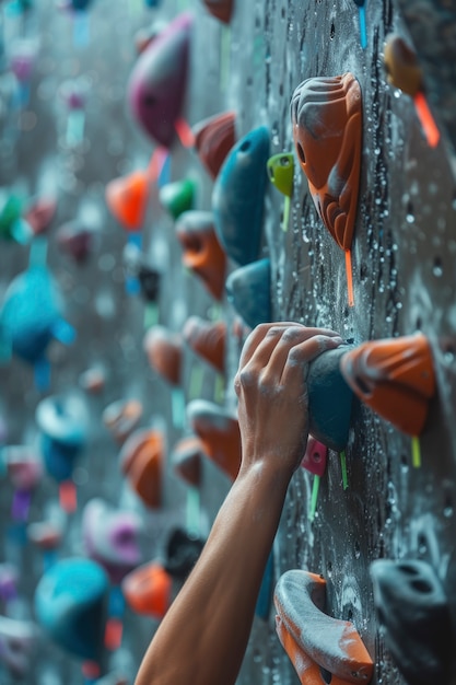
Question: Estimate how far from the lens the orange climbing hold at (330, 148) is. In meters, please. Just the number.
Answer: 1.8

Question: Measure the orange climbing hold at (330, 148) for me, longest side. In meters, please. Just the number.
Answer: 0.2

